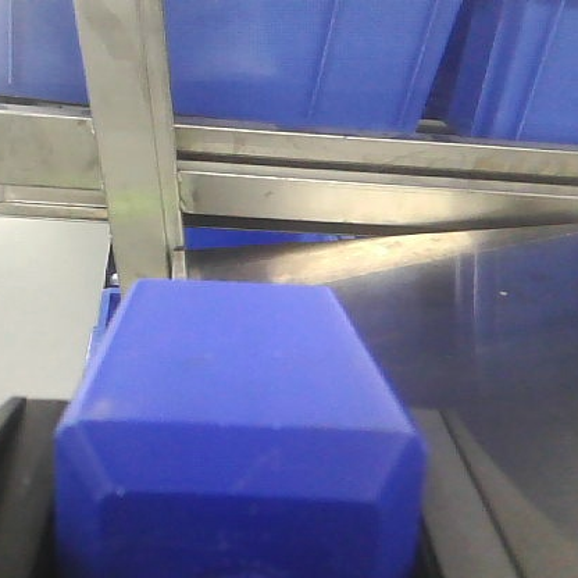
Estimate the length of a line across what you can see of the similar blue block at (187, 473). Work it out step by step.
True size ≈ 4.1 cm
Endpoints: (57, 472), (422, 476)
Apparent size = √((422 − 57)² + (476 − 472)²) = 365 px
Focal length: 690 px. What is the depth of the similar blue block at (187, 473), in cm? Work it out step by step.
Depth = focal length × true size ÷ apparent size = 690 × 4.1 ÷ 365 = 7.8 cm
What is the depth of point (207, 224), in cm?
60.5
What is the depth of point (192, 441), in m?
0.075
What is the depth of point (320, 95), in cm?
66.7
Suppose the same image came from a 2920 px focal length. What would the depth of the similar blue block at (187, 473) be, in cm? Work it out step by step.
Depth = focal length × true size ÷ apparent size = 2920 × 4.1 ÷ 365 = 32.8 cm
